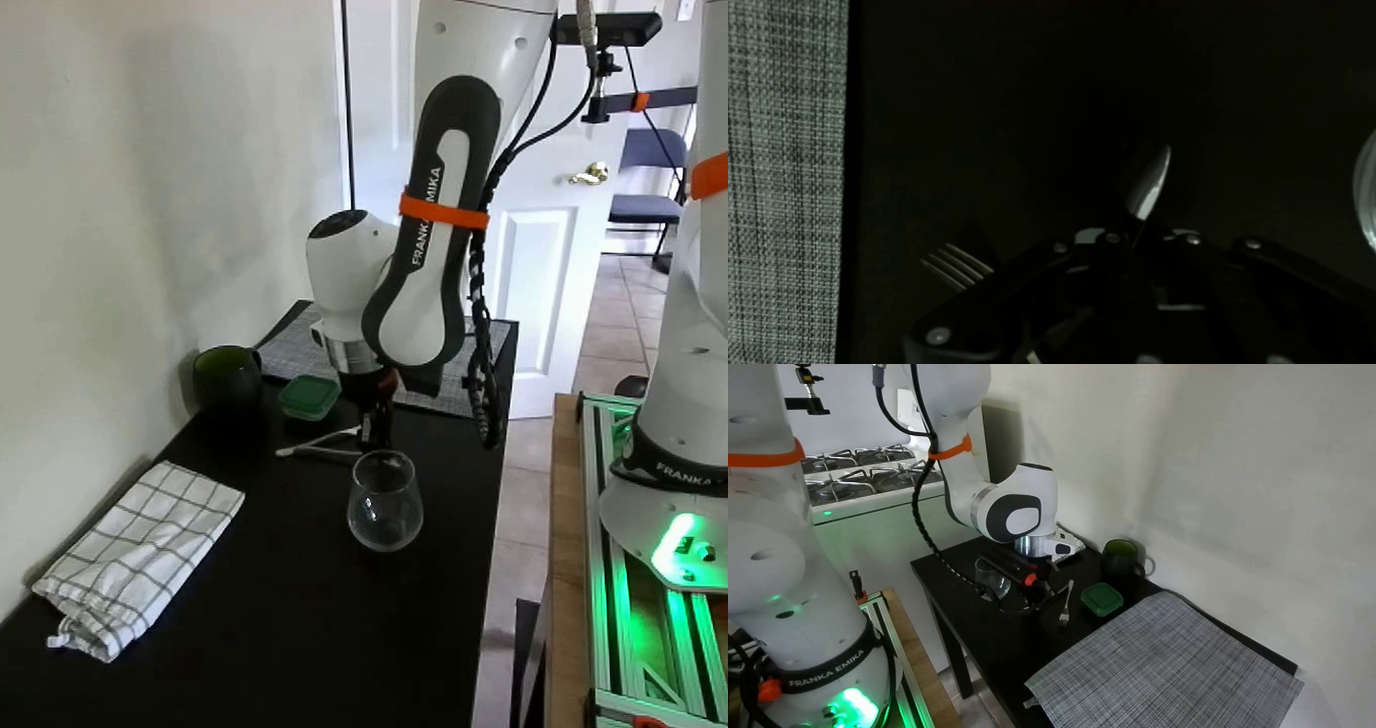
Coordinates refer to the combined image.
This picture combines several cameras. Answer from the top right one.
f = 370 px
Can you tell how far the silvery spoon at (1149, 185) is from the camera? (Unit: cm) The silvery spoon at (1149, 185) sits about 15.2 cm away.
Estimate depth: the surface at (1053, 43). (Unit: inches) Roughly 6.3 in.
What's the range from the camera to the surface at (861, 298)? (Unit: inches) I'd say 7.7 in.
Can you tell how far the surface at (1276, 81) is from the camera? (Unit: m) I'd say 0.158 m.
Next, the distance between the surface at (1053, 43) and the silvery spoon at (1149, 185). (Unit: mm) Somewhere around 73 mm.
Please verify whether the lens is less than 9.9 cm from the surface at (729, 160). no
